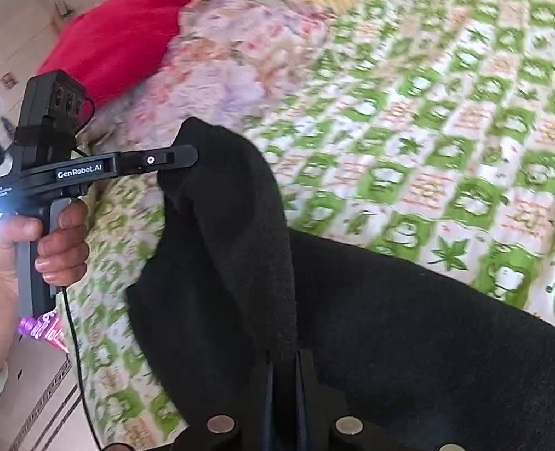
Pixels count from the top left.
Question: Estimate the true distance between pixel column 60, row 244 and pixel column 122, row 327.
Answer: 4.9 inches.

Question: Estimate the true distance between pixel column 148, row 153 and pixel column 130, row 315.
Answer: 6.5 inches.

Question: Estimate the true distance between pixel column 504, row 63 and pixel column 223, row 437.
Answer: 15.4 inches.

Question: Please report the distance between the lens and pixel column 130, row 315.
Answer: 12.0 inches.

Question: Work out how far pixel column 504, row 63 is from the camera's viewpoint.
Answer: 10.5 inches.

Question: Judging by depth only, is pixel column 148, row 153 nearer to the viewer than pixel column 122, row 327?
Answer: Yes.

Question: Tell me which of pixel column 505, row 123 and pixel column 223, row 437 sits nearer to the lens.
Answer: Pixel column 223, row 437.

